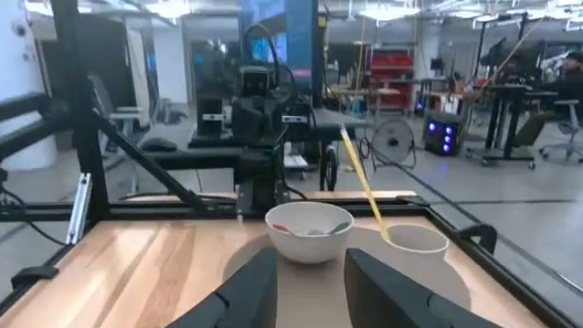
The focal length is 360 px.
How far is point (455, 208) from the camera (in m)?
3.61
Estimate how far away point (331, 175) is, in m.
1.77
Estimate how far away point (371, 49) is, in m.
5.23
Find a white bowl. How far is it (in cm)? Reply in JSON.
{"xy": [303, 215], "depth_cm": 68.6}
